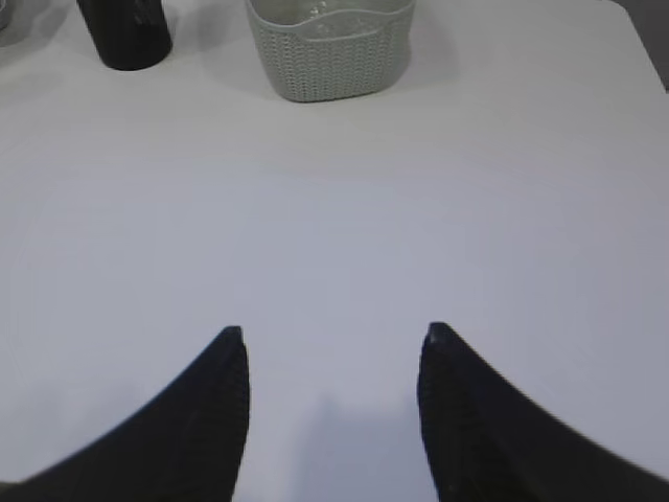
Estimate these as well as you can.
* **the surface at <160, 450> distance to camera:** 2.8 in.
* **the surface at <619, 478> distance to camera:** 2.5 in.
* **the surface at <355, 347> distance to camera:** 13.9 in.
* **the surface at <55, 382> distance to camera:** 13.5 in.
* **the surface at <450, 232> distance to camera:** 16.1 in.
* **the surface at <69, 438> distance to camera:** 12.6 in.
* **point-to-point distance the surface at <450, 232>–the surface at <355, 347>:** 4.9 in.
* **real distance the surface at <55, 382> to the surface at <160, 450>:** 12.7 in.
